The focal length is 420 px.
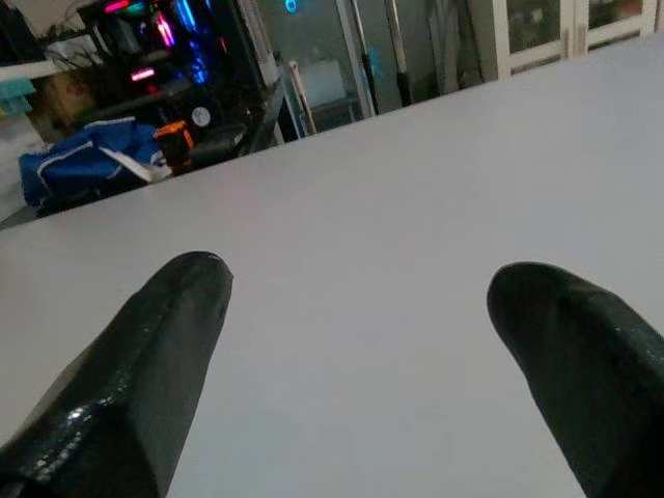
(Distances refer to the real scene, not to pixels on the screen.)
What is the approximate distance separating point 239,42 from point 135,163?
51.3cm

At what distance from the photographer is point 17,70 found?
3.408 feet

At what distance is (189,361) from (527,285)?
0.232 feet

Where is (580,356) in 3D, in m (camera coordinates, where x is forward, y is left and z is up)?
(0.073, -0.044, -0.020)

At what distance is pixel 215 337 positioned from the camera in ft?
0.321

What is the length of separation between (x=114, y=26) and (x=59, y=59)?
0.187 m

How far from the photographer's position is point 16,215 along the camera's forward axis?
97.7 cm

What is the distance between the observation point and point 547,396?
0.085 meters

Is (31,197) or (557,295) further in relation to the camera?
(31,197)

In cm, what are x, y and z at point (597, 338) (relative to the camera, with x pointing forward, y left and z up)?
(6.9, -4.4, -1.6)

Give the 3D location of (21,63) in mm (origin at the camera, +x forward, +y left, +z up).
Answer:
(1084, 804, 468)

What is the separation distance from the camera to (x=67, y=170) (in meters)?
0.852

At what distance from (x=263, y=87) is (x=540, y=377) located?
1.279m

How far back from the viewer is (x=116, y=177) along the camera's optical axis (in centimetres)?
88.9

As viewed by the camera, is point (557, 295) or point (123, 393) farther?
point (557, 295)

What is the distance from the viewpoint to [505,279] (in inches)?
3.82

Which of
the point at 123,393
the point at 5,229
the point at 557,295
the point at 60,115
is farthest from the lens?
the point at 60,115

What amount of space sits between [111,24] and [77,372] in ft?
4.673

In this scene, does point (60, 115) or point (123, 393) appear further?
point (60, 115)

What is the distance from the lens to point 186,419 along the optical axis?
0.261 feet

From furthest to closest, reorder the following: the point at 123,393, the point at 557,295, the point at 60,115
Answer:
the point at 60,115, the point at 557,295, the point at 123,393

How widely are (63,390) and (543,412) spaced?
3.45 inches

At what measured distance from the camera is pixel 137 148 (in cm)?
93.2
